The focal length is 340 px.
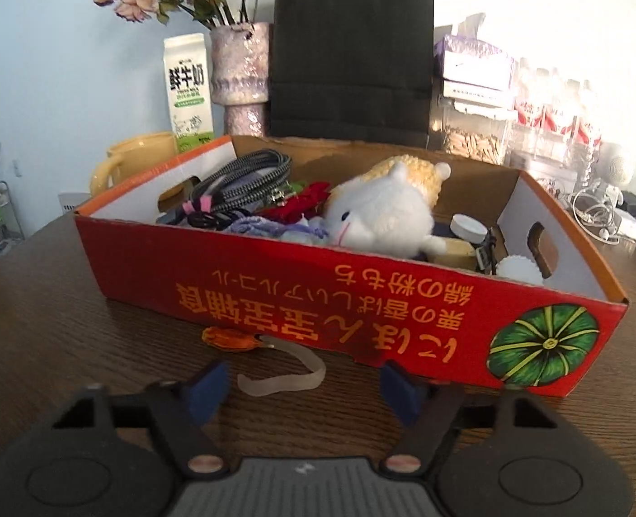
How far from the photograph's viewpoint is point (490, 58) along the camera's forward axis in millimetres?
356

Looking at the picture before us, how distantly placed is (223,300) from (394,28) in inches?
17.71

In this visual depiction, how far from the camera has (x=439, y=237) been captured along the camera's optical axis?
6.85 inches

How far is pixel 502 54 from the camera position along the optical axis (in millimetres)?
348

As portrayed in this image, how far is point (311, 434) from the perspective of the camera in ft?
0.453

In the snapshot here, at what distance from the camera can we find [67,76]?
71.5cm

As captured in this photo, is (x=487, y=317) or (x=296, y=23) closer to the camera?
(x=487, y=317)

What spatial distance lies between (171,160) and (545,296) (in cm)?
29.5

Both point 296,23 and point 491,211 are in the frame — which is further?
point 296,23

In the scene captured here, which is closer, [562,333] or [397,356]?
[562,333]

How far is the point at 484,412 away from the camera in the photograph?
0.240 feet

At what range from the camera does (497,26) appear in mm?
338

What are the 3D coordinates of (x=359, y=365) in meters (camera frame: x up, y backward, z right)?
(-0.057, -0.173, 0.023)

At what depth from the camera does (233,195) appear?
221 millimetres

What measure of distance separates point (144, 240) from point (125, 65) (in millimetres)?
800

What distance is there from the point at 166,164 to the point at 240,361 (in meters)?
0.191

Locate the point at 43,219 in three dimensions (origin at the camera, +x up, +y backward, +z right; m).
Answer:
(0.203, -1.105, -1.196)

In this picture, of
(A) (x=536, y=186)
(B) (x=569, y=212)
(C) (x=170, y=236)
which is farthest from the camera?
(B) (x=569, y=212)

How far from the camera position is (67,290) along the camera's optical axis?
22.9 centimetres

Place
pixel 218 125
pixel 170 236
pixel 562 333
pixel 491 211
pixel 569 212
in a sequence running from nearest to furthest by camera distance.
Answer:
pixel 562 333
pixel 170 236
pixel 491 211
pixel 569 212
pixel 218 125

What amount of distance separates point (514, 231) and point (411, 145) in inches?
9.64

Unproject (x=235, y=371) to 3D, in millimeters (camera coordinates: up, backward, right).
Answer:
(-60, -168, -44)

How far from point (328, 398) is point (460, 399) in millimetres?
90
